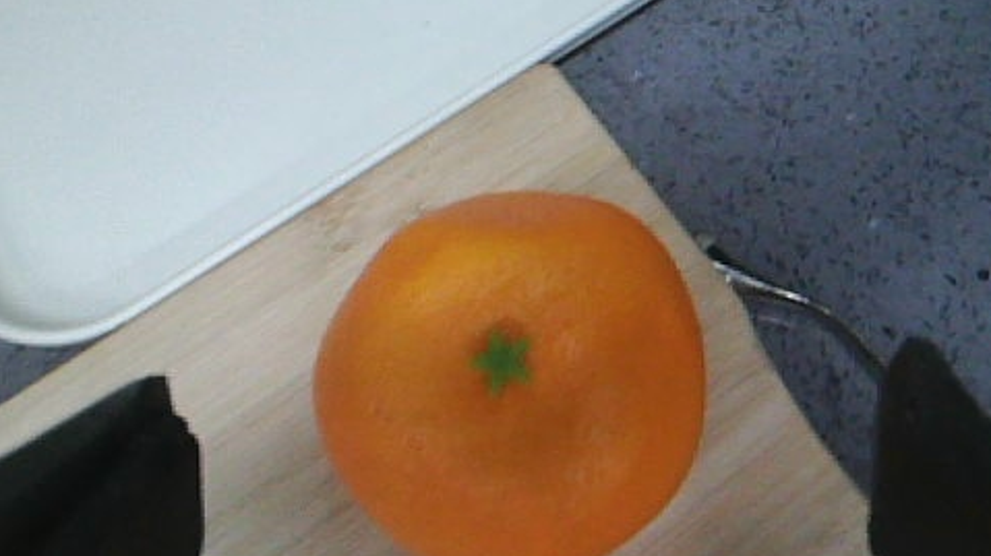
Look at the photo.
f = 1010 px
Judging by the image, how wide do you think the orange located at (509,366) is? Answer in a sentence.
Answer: For the orange located at (509,366), the width is 7.5 cm.
